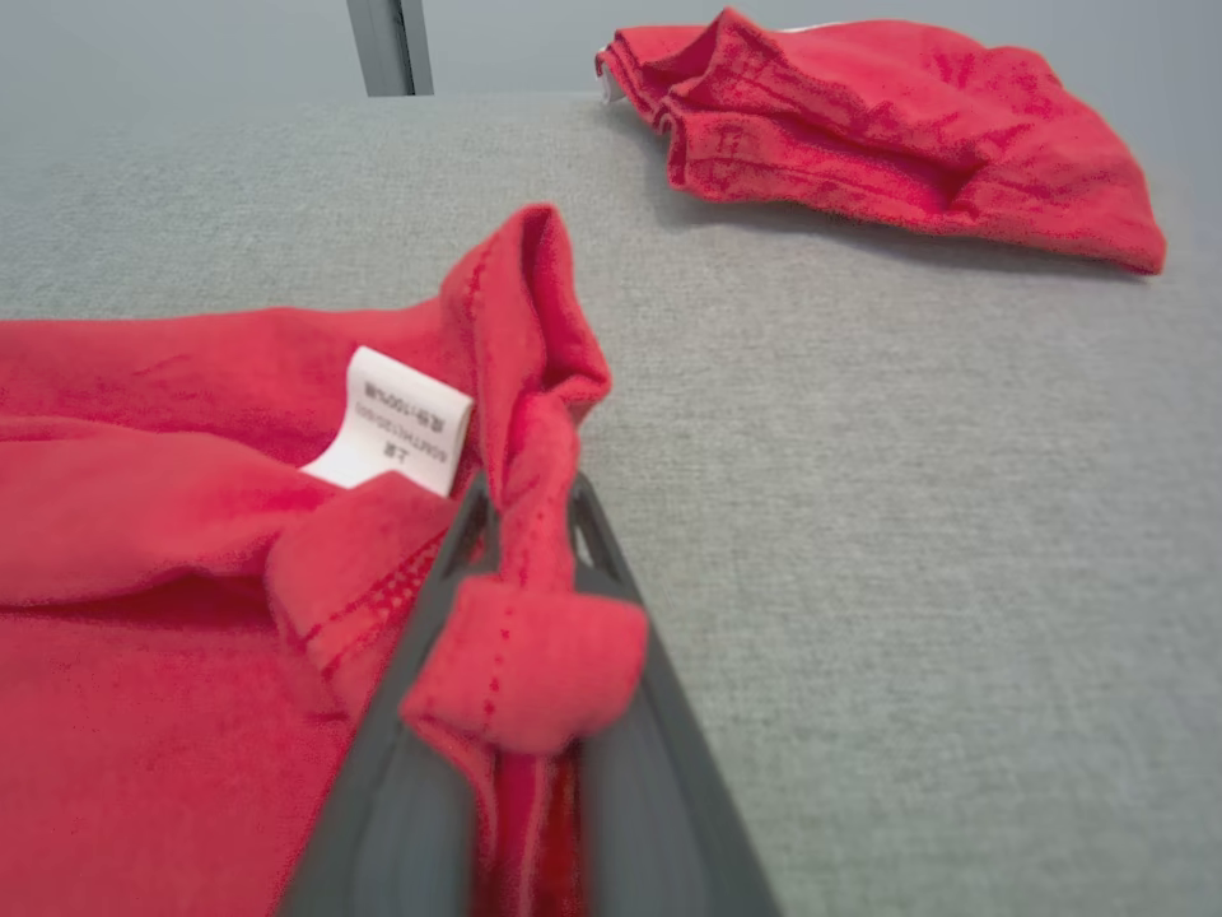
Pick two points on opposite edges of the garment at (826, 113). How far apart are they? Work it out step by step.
Real span ≈ 18.8 cm
Edge pixels: (612, 78), (1136, 166)
Span in the image = sqrt((1136 - 612)^2 + (166 - 78)^2) = 531 px
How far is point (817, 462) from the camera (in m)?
0.15
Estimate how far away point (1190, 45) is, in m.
0.50
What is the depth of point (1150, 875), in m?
0.10
